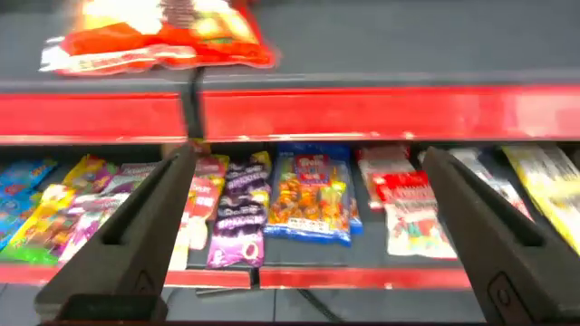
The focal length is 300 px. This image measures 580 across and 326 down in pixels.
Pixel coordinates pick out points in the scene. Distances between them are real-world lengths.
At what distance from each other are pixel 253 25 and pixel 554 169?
546mm

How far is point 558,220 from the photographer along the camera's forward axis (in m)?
0.427

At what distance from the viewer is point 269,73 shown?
23.5 centimetres

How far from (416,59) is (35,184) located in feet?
2.147

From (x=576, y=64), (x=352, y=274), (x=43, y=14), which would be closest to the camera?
(x=576, y=64)

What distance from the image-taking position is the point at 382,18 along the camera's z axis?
288 millimetres

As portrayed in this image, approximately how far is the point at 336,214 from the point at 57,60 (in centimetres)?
38.7

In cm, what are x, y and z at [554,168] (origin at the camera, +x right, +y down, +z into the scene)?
(44.6, 0.3, 49.2)

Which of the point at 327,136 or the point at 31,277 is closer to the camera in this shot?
the point at 327,136

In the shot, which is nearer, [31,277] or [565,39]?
[565,39]

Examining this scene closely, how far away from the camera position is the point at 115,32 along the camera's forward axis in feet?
0.771

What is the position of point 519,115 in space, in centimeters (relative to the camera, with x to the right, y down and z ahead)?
(18.2, -4.1, 23.1)

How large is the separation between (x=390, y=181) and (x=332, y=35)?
0.988 ft

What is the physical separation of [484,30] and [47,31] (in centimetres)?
42.0

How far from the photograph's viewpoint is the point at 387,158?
535mm

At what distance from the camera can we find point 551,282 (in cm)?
7.0

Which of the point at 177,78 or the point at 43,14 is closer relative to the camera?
the point at 177,78

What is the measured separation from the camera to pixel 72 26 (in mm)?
250

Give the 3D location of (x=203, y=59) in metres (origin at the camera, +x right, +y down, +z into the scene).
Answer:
(-0.069, -0.086, 0.237)

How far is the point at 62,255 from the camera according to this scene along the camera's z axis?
0.452 metres

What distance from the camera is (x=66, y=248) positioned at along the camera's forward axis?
0.454m

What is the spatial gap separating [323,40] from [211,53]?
0.101 meters

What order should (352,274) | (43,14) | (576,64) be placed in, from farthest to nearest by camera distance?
(352,274) > (43,14) > (576,64)
